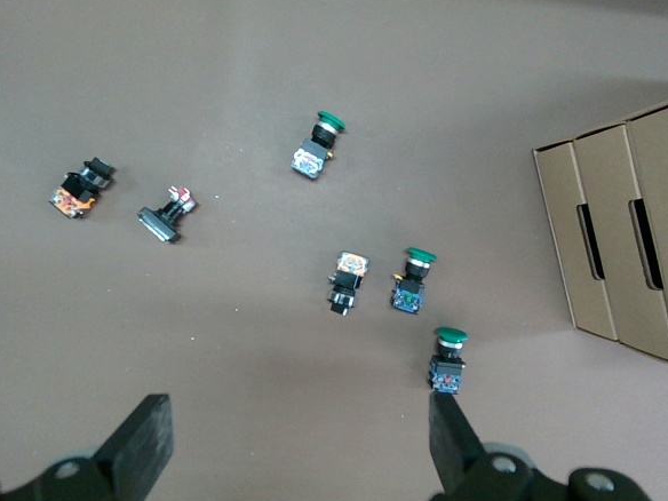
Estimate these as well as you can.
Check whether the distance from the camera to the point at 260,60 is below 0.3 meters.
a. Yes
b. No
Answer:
b.
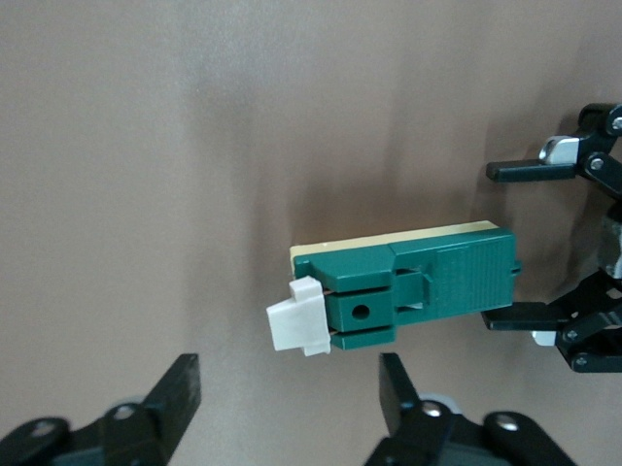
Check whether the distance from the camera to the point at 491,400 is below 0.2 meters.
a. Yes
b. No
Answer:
b.
